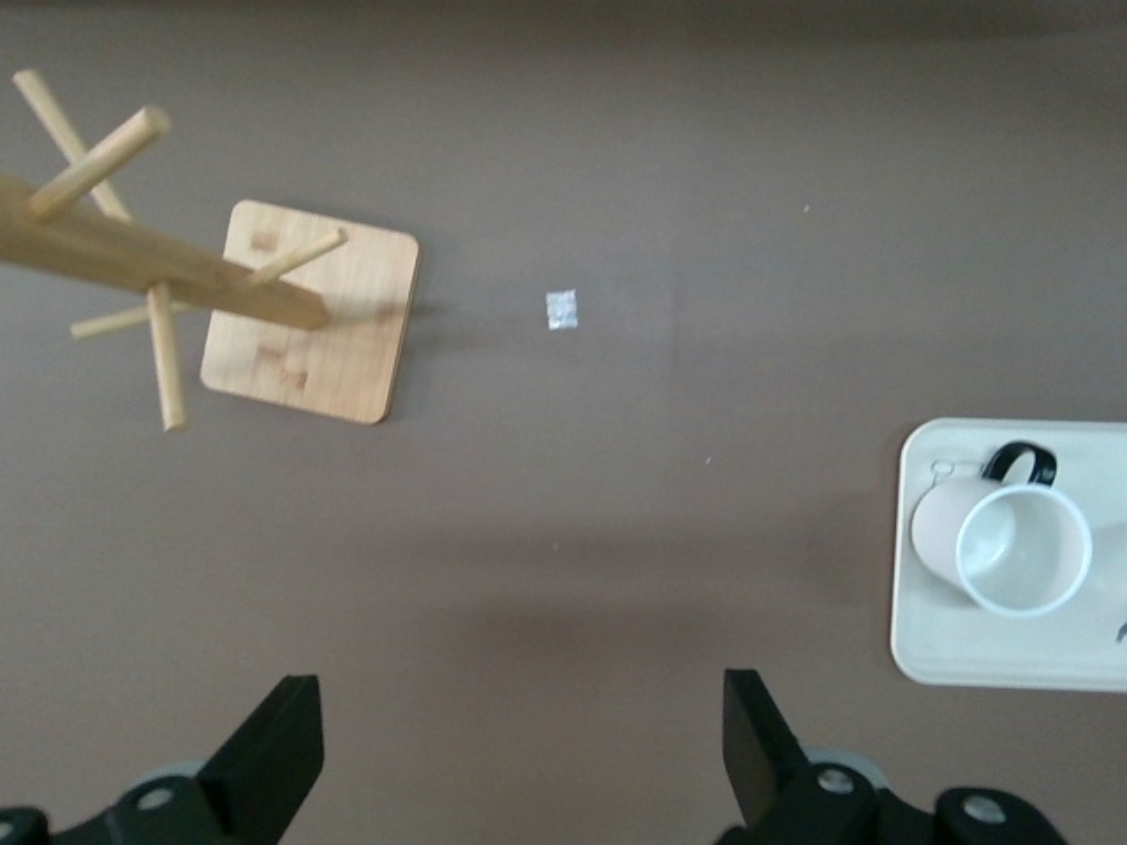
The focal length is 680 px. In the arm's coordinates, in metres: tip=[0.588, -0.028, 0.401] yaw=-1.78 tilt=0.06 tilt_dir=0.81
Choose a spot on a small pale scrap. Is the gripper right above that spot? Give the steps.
Small pale scrap: pixel (562, 308)
Going straight down, the gripper lands at: (581, 475)
Offset right in the picture ≈ -0.013 m
Offset up in the picture ≈ 0.139 m
Picture right, in the arm's axes = (cos(yaw), sin(yaw)) = (cos(-1.78), sin(-1.78)) = (-0.208, -0.978)
Picture up, in the arm's axes = (-sin(yaw), cos(yaw)) = (0.978, -0.208)
Move = offset right · picture right + offset up · picture up = -0.013 · (-0.208, -0.978) + 0.139 · (0.978, -0.208) = (0.139, -0.016) m
Goal = tip + move = (0.588, -0.028) + (0.139, -0.016) = (0.727, -0.044) m
Length of the move = √(0.139² + (-0.016)²) = 0.140 m
Lined up (within 0.02 m)? 0.140 ≥ 0.02, so no
